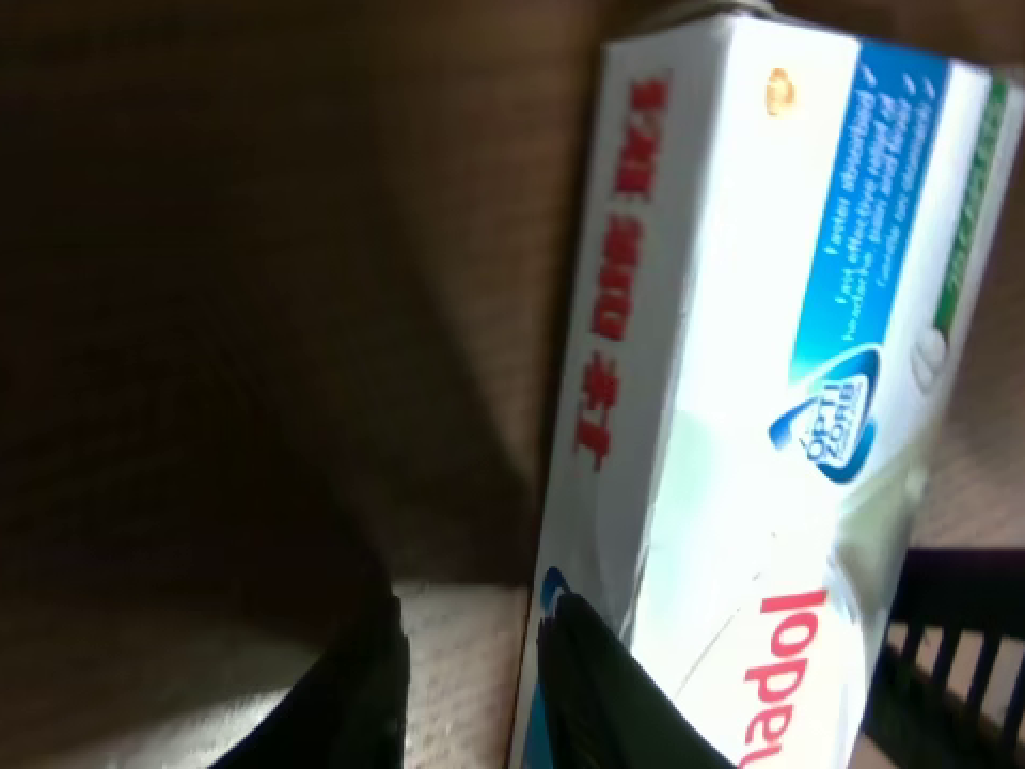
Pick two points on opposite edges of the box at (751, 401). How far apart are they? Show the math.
Physical span ~ 5.3 cm
Edges: (564, 375), (936, 427)
Apparent span = sqrt((936 - 564)**2 + (427 - 375)**2) = 376 px
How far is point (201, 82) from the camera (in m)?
0.069
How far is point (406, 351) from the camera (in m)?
0.087
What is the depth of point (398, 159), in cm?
8.0
